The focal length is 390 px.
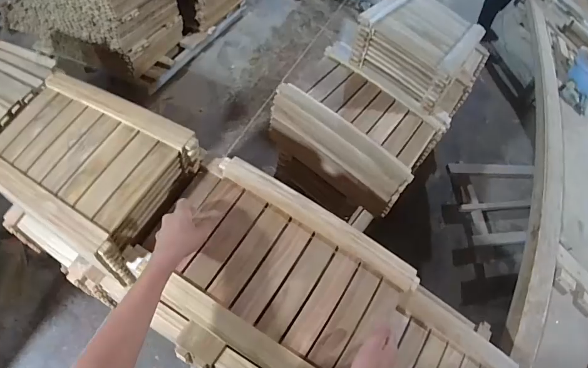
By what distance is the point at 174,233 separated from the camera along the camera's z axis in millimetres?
532

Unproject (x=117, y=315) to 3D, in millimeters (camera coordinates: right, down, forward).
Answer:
(-203, 152, 396)

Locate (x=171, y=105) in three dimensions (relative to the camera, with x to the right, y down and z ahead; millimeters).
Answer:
(-610, -415, 1886)

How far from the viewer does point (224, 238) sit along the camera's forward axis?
0.667 m

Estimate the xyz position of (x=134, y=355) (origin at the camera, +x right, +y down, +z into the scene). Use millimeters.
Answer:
(-183, 201, 391)

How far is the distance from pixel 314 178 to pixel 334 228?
0.506 metres

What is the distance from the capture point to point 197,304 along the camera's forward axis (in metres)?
0.591

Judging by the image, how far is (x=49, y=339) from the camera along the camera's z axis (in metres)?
1.203

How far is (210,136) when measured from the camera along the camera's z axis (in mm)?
1836

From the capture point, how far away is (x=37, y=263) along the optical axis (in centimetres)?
132.6

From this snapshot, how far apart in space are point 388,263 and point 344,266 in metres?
0.083

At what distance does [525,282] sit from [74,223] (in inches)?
42.06

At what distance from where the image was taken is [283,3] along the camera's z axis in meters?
2.429

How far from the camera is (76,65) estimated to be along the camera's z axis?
1.919 metres

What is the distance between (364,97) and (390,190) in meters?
0.282

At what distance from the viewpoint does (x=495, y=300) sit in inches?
65.21
